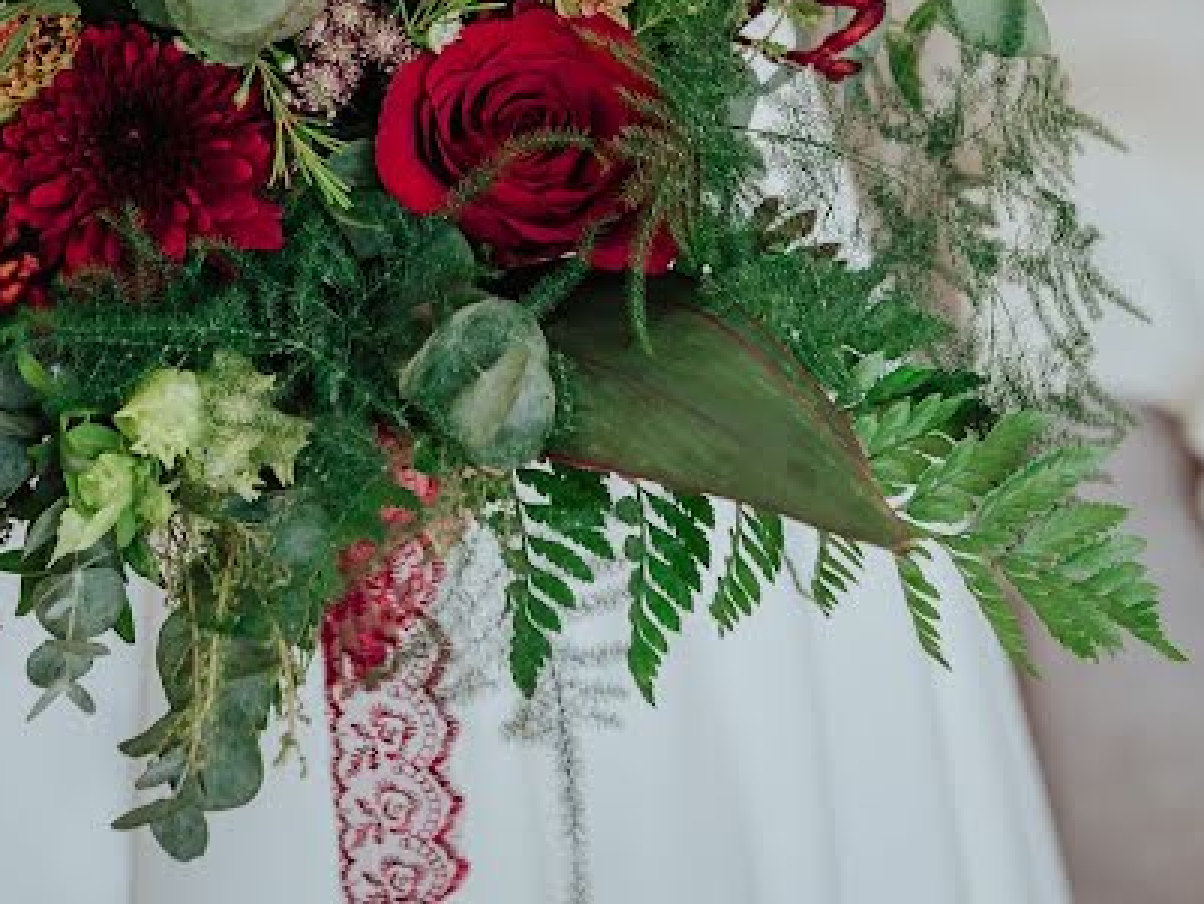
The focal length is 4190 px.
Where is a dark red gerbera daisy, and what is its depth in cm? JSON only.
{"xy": [133, 157], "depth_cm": 115.2}
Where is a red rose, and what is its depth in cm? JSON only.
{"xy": [505, 112], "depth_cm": 115.2}
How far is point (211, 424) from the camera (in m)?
1.15
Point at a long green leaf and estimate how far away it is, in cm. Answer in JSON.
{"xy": [710, 412], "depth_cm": 113.8}
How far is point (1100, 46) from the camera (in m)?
2.33
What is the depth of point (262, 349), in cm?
117.7
